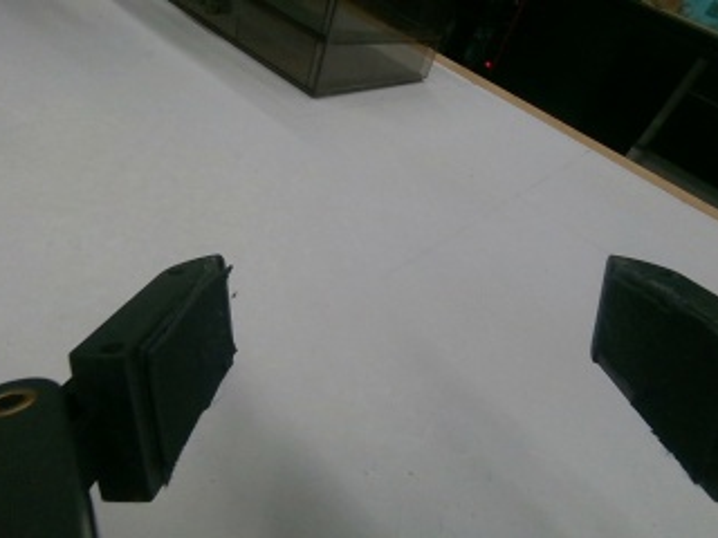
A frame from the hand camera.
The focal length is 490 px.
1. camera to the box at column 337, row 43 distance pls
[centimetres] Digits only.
29.5
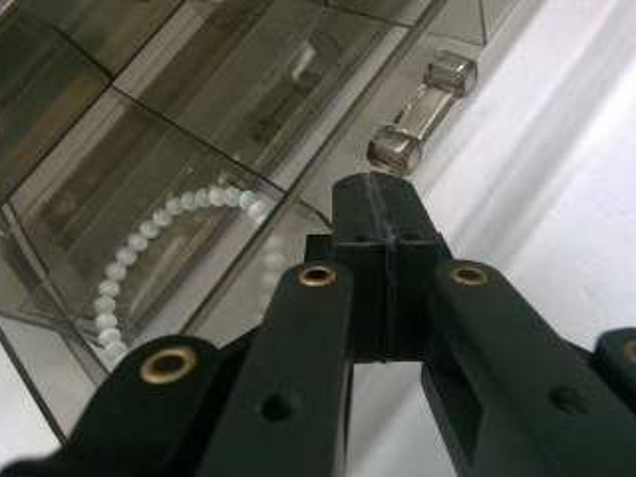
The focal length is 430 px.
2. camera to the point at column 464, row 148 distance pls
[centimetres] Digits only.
14.9
